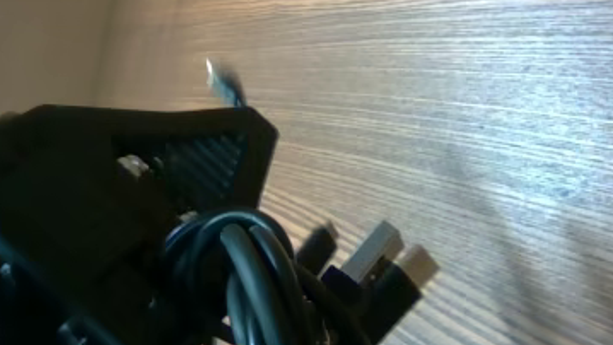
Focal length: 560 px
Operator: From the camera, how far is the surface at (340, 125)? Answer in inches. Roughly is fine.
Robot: I'd say 13 inches.
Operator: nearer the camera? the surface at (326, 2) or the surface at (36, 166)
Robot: The surface at (36, 166) is closer.
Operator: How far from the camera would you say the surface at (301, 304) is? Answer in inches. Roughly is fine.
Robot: Close to 3 inches.
